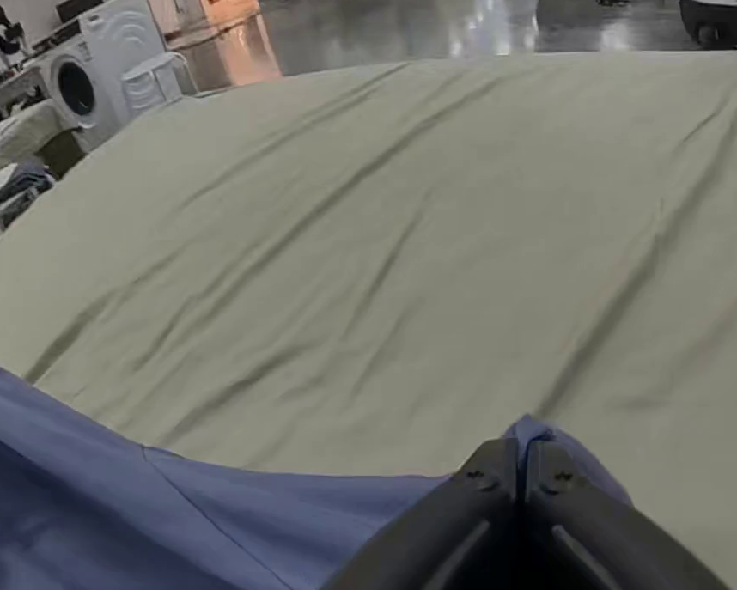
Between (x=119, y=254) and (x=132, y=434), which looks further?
(x=119, y=254)

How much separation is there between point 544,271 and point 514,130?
295mm

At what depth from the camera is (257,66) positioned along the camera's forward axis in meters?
3.644

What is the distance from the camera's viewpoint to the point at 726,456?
0.238m

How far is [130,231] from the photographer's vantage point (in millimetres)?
721

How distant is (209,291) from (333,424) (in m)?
0.249

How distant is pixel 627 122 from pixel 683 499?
1.659 ft

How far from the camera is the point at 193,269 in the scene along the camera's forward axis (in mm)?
581

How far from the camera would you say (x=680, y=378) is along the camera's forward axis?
288mm

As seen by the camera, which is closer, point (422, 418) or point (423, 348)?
point (422, 418)

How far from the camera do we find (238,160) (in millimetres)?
794

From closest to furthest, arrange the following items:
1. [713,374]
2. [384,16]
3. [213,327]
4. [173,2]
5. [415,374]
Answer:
[713,374]
[415,374]
[213,327]
[384,16]
[173,2]

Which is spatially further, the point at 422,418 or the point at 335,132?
the point at 335,132

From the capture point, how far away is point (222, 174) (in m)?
0.770

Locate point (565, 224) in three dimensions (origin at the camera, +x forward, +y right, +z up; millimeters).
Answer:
(441, 189, 68)

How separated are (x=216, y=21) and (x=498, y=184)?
25.465ft

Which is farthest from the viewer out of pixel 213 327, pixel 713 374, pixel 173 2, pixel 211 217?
pixel 173 2

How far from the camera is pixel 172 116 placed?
118.2cm

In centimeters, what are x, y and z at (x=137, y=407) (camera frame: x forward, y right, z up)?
(43.7, -22.4, -10.7)

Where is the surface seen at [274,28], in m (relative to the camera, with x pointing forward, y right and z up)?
(4.815, -1.177, 2.791)

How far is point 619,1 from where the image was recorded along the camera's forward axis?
2.595 meters

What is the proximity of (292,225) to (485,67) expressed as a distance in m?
0.515

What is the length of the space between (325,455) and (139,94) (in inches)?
105.72
